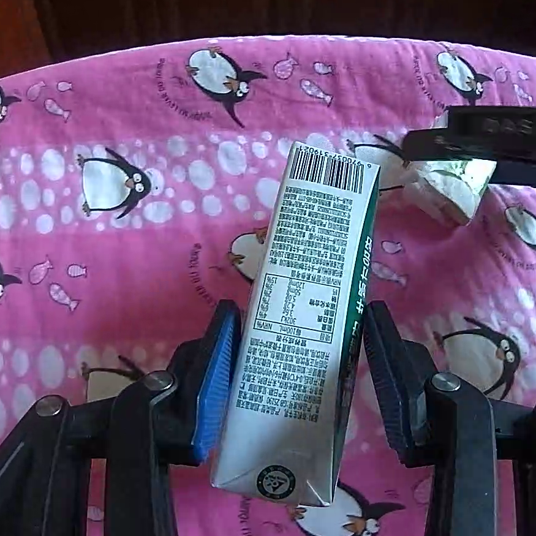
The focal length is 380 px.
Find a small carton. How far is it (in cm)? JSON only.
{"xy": [280, 448], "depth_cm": 8.5}
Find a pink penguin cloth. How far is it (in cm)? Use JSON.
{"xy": [83, 210], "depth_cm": 22.0}
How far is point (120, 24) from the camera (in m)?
0.932
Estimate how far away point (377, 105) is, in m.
0.270
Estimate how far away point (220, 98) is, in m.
0.250
